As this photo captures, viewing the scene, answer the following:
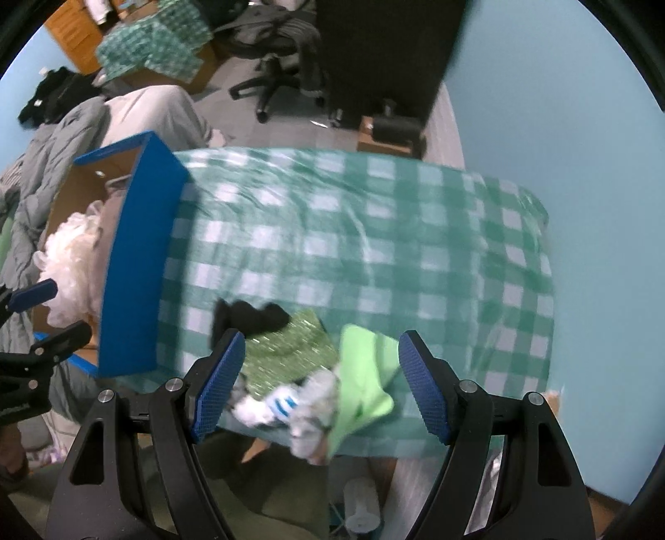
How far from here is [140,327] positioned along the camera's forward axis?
0.256 meters

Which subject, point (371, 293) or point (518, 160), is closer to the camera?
point (371, 293)

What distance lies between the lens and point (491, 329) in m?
0.265

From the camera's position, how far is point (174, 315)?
29.6cm

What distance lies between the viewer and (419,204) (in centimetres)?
30.7

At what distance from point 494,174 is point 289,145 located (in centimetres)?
97.4

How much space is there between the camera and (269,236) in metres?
0.310

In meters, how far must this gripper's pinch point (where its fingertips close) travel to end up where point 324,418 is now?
0.098

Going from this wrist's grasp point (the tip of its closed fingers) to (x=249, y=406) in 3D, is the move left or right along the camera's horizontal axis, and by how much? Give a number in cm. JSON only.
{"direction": "left", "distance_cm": 7.7}

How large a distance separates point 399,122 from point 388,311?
0.959 meters

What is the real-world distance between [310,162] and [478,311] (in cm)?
29.3

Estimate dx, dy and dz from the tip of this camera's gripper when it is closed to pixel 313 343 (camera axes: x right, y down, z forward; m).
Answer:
(-0.011, 0.043, 0.139)

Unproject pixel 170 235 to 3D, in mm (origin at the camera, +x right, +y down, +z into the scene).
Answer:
(-218, -49, 319)

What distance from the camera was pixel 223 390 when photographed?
0.280ft

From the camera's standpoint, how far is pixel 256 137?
46.59 inches

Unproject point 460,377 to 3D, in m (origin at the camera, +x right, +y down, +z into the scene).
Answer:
(0.166, 0.130, 0.257)

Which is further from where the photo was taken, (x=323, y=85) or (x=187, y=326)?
(x=323, y=85)

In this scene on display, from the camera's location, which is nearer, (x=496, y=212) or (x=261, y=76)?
(x=496, y=212)

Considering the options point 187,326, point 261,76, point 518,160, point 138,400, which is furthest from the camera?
point 261,76

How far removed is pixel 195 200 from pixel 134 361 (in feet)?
0.774

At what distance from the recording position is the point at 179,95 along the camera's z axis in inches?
34.21

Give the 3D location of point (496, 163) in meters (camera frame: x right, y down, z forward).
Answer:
(0.397, -0.241, 0.448)

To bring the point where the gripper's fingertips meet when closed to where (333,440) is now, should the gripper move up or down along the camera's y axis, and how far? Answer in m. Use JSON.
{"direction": "down", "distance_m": 0.104}

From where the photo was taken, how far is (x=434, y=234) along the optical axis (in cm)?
29.7

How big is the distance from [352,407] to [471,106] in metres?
0.799

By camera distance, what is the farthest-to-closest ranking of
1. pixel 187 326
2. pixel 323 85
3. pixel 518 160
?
pixel 323 85
pixel 518 160
pixel 187 326

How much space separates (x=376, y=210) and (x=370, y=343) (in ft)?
0.542
